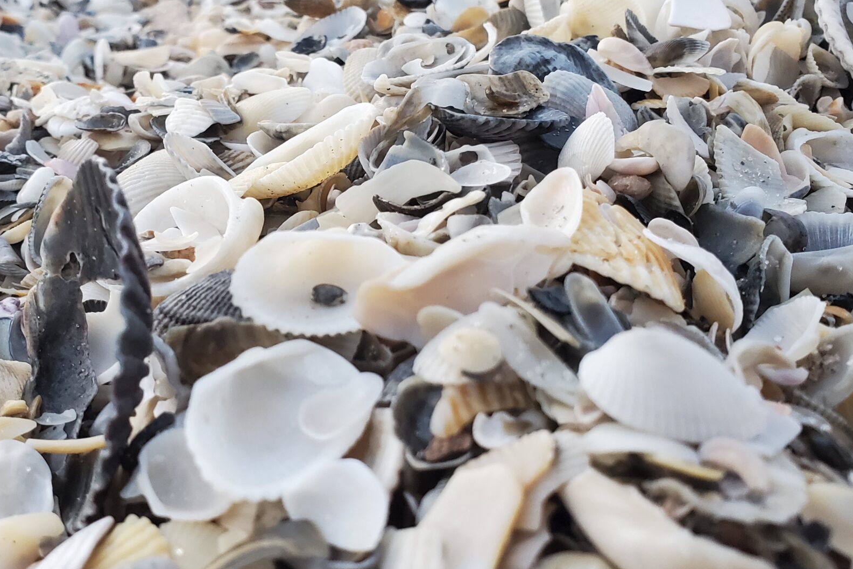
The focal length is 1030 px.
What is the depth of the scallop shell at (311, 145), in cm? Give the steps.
Endpoints: (235, 192), (376, 111)
Physical size ≈ 3.0 cm
Apparent size = √((376 − 235)² + (192 − 111)²) = 163 px
Depth = focal length × physical size ÷ apparent size = 1030 × 3.0 ÷ 163 = 19.0 cm
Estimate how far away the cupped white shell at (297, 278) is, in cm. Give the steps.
Endpoints: (236, 265), (403, 265)
Physical size ≈ 2.6 cm
Apparent size = 403 − 236 = 167 px
Depth = focal length × physical size ÷ apparent size = 1030 × 2.6 ÷ 167 = 16.0 cm
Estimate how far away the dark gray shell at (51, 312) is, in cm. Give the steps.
Endpoints: (77, 172), (103, 508)
Physical size ≈ 5.5 cm
Apparent size = √((103 − 77)² + (508 − 172)²) = 337 px
Depth = focal length × physical size ÷ apparent size = 1030 × 5.5 ÷ 337 = 16.8 cm
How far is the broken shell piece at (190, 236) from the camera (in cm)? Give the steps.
Endpoints: (144, 251), (259, 201)
Physical size ≈ 2.3 cm
Apparent size = √((259 − 144)² + (251 − 201)²) = 125 px
Depth = focal length × physical size ÷ apparent size = 1030 × 2.3 ÷ 125 = 19.0 cm
